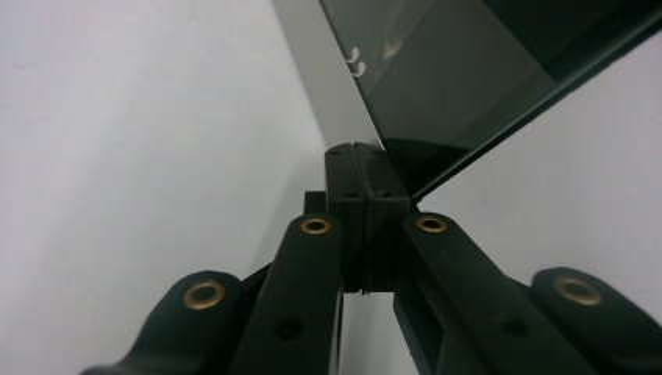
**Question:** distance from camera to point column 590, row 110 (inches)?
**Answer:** 6.0

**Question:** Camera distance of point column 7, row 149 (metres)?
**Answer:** 0.114

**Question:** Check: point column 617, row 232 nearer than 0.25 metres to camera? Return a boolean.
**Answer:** True

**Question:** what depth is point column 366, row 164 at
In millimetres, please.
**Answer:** 99

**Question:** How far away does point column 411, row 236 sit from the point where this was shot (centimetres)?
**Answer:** 7.2

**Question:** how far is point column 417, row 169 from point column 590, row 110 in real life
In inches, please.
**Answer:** 4.5

